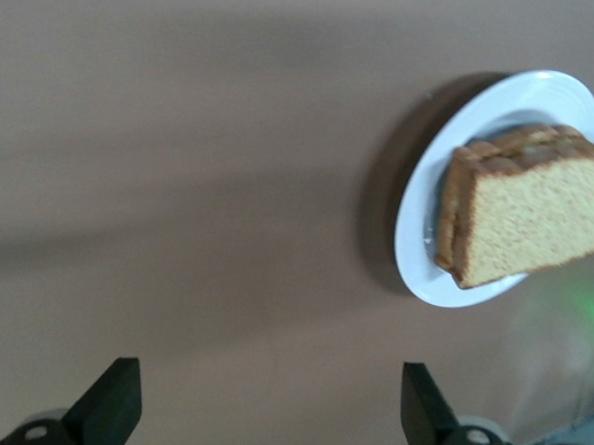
fingertip-to-plate near x=549, y=98 lateral offset (cm) = 20 to the right
fingers to the plate near x=549, y=98 forward along the tool axis (cm) = 19
